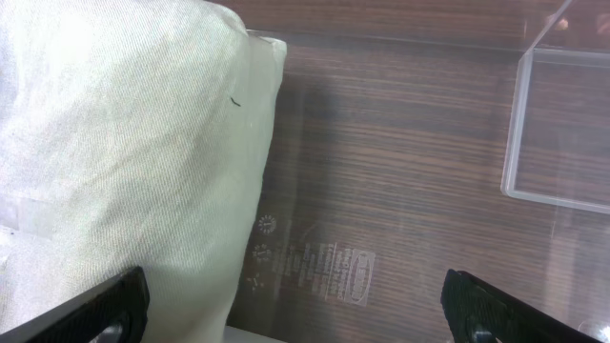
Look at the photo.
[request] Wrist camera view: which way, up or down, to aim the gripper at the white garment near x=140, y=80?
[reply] Up.
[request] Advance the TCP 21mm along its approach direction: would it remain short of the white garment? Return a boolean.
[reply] True
